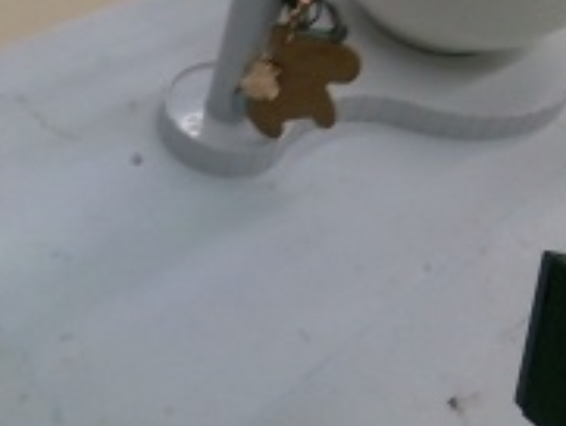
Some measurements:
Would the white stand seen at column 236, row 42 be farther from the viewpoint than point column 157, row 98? no
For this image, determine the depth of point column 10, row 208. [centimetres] 25.4
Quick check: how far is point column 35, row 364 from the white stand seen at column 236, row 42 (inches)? 5.6
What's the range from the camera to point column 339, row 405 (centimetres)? 24.2
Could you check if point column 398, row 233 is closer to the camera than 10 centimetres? no
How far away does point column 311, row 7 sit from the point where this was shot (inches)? 9.7
